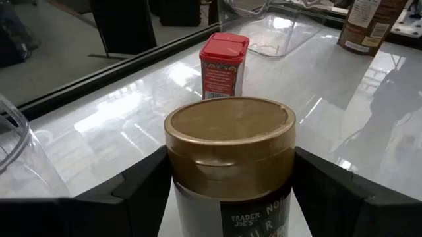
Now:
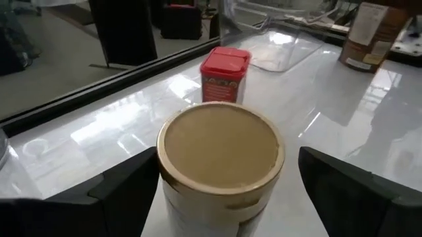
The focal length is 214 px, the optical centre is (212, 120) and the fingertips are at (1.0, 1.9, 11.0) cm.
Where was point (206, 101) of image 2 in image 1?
[207, 87]
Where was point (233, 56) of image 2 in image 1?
[231, 42]
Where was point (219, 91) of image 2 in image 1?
[219, 76]
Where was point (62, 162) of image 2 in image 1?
[67, 153]
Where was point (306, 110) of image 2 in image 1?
[307, 96]
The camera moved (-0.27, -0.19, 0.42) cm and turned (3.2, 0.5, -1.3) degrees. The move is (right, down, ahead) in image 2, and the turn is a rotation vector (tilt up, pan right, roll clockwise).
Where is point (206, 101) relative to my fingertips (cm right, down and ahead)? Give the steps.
Match in image 1: (207, 87)
Lens distortion: small
Corrected for the turn = (207, 87) rotated by (-3.2, -0.5, 1.3) degrees = (206, 99)
Shift in y = 99 - 101 = -2 px, too small to triangulate
Estimated depth ≈ 24.1 cm
Right of the camera = (x - centre x) × depth / focal length = (206 - 212) × 24.1 / 214 = -0.7 cm
Down from the camera = (y - centre y) × depth / focal length = (101 - 120) × 24.1 / 214 = -2.1 cm
From the fingertips = (right, down, depth) - fingertips = (-0.7, -2.1, 24.1) - (1.0, 1.9, 11.0) = (-1.7, -4.0, 13.1) cm
Is that point where the fingertips would close? no
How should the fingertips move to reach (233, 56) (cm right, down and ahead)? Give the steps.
Match in image 1: (231, 42)
Lens distortion: small
Corrected for the turn = (231, 42) rotated by (-3.2, -0.5, 1.3) degrees = (230, 56)
Shift in x = 230 - 233 = -3 px, too small to triangulate
Estimated depth ≈ 24.2 cm
Right of the camera = (x - centre x) × depth / focal length = (233 - 212) × 24.2 / 214 = 2.4 cm
Down from the camera = (y - centre y) × depth / focal length = (56 - 120) × 24.2 / 214 = -7.2 cm
From the fingertips = (right, down, depth) - fingertips = (2.4, -7.2, 24.2) - (1.0, 1.9, 11.0) = (1.4, -9.1, 13.2) cm
Is that point where the fingertips would close? no
